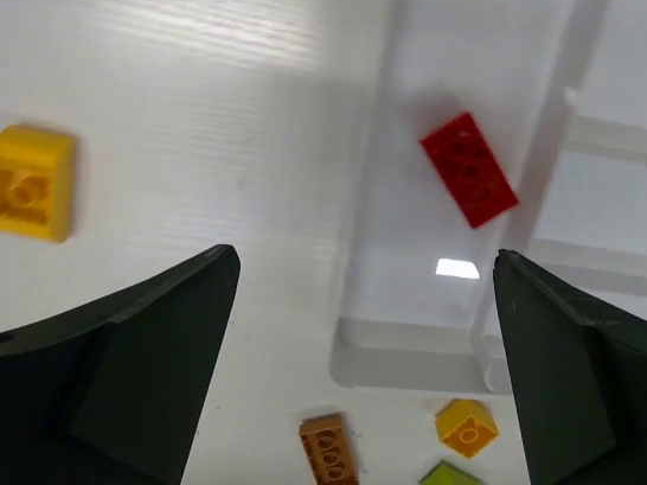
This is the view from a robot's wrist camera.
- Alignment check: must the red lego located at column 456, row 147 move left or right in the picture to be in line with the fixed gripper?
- Left.
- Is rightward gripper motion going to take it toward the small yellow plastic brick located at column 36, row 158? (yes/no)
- No.
